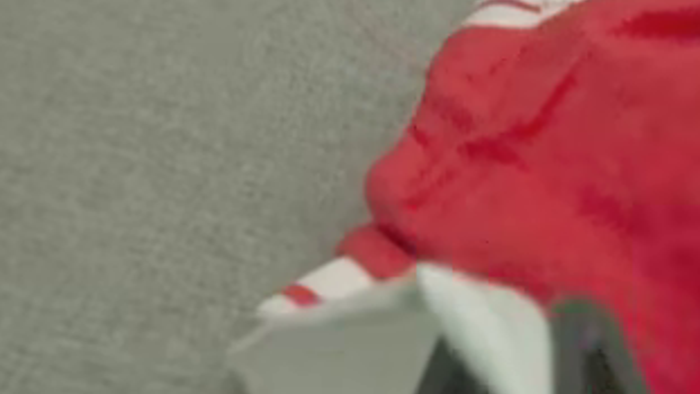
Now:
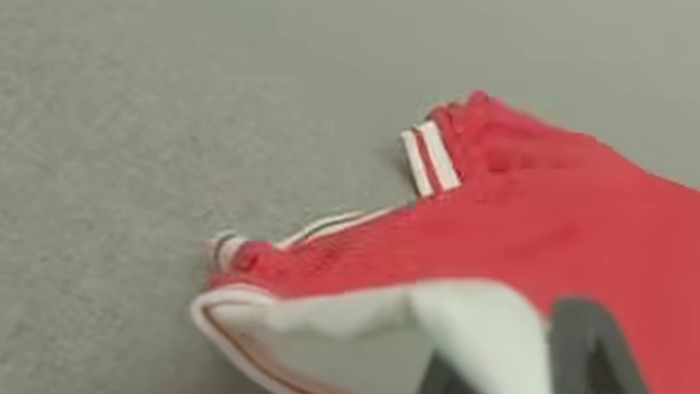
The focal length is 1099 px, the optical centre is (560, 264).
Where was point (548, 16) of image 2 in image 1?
out of view
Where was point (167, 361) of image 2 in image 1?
[408, 65]
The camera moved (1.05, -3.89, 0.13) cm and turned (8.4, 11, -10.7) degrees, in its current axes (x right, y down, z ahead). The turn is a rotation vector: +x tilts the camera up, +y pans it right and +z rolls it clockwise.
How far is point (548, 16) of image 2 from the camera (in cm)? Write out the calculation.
In image 1: out of view, so can't triangulate
Depth: about 64.4 cm
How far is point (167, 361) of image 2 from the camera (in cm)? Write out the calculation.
In image 1: (408, 65)
Lens distortion: small
Corrected for the turn = (408, 65) rotated by (-8.4, -11, 10.7) degrees = (216, 178)
Parallax in y = 178 - 361 = -183 px
Pixels from centre = 178 - 264 = -86 px
Depth = (focal length * move down - pixels from centre * move ahead) / parallax = (1099 * (-3.89) - (-86) * 0.13) / (-183) = (-4275.11 - (-11.18)) / (-183) = -4263.93 / (-183) = 23.3 cm
